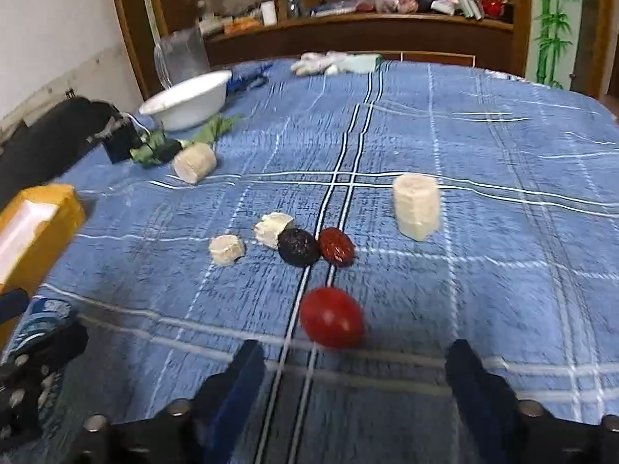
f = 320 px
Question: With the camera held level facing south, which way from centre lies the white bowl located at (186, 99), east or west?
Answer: east

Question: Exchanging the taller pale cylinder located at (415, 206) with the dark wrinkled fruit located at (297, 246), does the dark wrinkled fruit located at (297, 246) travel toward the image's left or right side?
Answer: right

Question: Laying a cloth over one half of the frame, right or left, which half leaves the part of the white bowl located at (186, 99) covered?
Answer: left

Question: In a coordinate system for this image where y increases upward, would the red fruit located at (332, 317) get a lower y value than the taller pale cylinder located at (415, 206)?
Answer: yes

